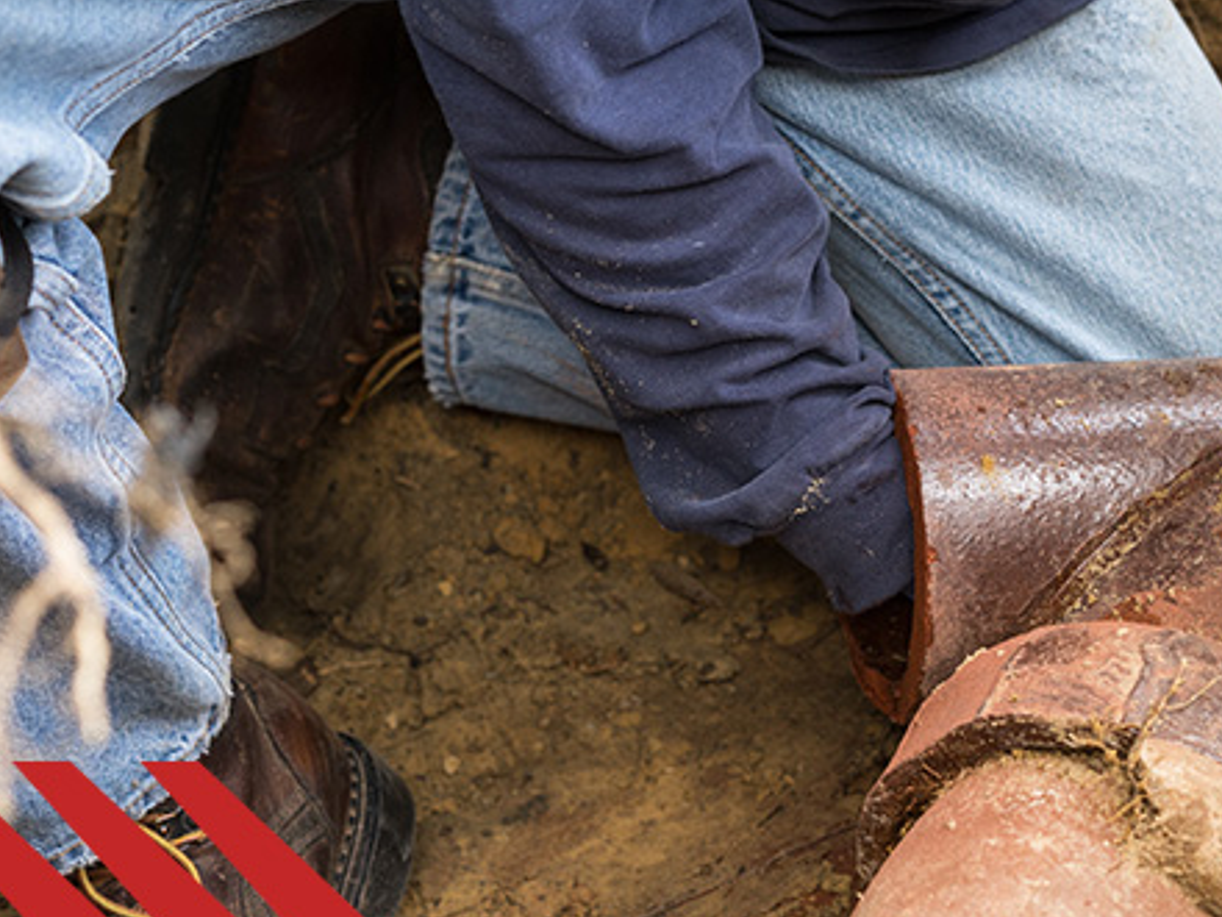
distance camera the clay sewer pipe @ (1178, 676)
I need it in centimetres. Estimated at 80.1 cm.
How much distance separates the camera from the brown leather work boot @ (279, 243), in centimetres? Roughly 110.3 cm from the viewpoint.
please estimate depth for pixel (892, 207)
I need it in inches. Approximately 40.2 in.
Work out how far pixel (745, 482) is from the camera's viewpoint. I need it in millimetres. It's 946 mm away.
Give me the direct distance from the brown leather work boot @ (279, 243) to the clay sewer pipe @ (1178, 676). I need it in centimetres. roughly 51.9 cm
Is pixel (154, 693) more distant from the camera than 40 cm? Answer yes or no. yes
